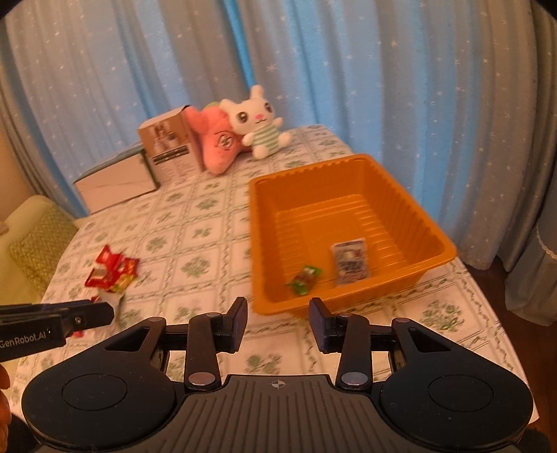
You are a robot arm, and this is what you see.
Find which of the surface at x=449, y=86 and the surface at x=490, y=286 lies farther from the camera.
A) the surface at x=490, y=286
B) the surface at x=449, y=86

A

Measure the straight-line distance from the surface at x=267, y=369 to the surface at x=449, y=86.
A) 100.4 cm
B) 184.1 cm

A

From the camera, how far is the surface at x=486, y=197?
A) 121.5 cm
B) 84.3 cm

B

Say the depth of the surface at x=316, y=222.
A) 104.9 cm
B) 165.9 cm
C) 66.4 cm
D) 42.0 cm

D

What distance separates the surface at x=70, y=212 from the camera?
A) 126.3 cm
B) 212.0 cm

A

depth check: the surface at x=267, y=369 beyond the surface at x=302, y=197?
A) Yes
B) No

B

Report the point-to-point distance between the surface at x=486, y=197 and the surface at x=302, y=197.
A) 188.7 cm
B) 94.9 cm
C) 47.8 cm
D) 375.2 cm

B

